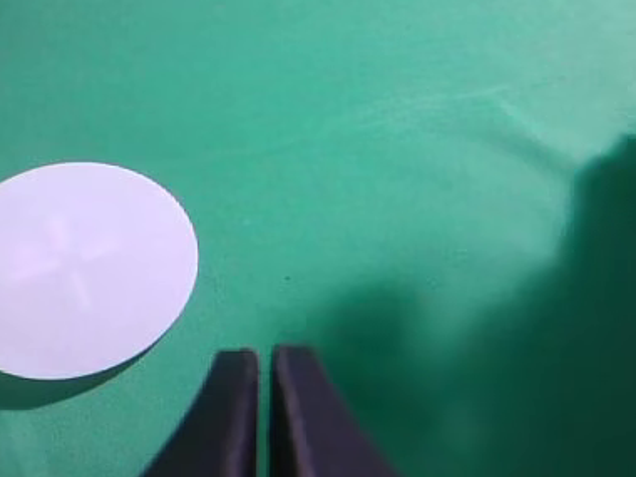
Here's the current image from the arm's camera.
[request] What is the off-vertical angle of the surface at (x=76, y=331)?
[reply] 86 deg
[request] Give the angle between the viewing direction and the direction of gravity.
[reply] 36 deg
